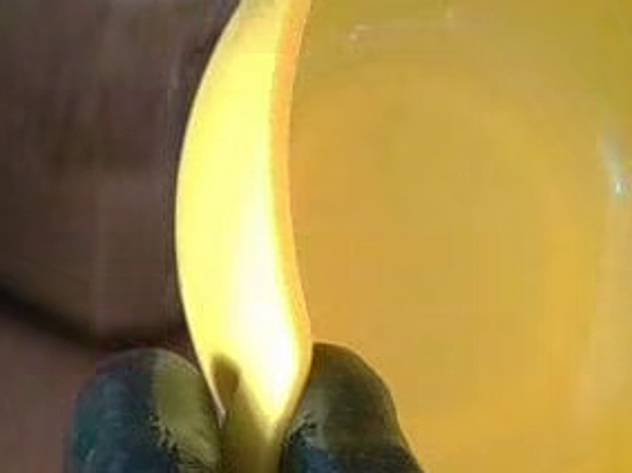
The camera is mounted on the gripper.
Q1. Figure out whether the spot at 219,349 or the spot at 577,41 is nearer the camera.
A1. the spot at 219,349

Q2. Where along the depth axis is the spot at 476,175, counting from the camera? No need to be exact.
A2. 16 centimeters

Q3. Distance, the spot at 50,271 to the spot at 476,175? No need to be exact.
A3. 13 centimeters

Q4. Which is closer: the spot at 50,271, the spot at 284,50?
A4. the spot at 284,50

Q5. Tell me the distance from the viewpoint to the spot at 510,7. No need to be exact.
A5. 16 centimeters

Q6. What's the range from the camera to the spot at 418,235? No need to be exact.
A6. 16 centimeters

